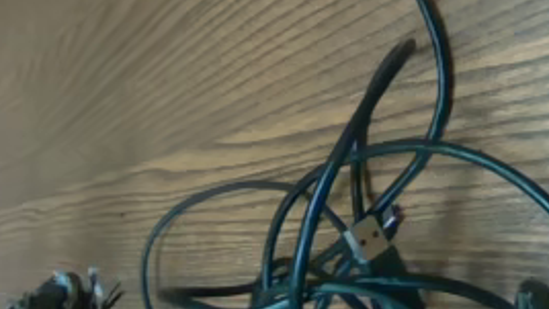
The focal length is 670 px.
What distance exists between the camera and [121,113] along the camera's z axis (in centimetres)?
46.2

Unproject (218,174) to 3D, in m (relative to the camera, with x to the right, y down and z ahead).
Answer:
(-0.031, 0.011, 0.381)

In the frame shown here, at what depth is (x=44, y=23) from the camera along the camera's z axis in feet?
1.838

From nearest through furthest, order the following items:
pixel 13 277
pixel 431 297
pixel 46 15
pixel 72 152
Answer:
pixel 431 297 < pixel 72 152 < pixel 46 15 < pixel 13 277

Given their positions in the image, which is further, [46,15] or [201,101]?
[46,15]

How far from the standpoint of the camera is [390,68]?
0.911ft

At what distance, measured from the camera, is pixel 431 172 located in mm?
270

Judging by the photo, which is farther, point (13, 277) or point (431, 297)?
point (13, 277)

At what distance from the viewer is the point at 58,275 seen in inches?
21.47

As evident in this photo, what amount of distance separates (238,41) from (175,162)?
9.4 cm

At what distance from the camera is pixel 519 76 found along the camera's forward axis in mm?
237

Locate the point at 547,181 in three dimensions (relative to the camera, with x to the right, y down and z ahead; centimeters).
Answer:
(9.7, 0.9, 23.2)

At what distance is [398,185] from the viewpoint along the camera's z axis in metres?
0.280

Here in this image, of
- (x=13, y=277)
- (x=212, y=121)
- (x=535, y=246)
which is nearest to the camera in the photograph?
(x=535, y=246)

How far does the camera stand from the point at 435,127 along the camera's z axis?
10.38 inches

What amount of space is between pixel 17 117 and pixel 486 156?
47.9cm

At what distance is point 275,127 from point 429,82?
98mm

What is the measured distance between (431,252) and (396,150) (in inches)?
1.71

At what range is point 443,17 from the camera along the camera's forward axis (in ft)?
0.854

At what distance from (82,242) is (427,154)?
323 mm

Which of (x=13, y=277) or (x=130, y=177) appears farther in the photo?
(x=13, y=277)

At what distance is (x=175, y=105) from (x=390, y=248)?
18.1 centimetres

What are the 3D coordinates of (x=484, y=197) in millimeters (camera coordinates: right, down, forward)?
(80, 16, 253)
